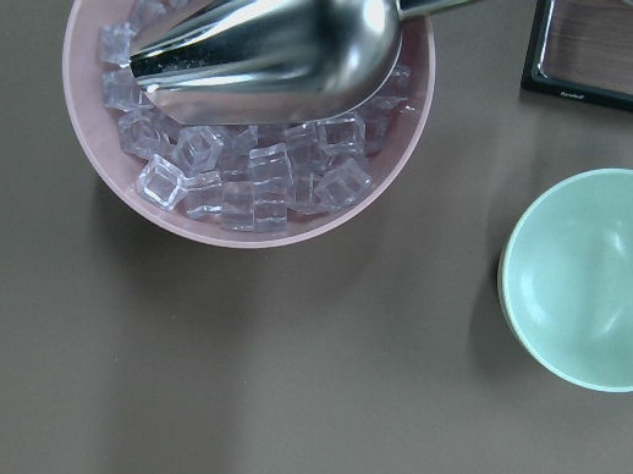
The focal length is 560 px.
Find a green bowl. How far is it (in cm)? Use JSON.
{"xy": [592, 269], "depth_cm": 38.6}
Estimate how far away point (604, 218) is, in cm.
37.5
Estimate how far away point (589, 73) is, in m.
0.392
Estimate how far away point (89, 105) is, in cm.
31.7
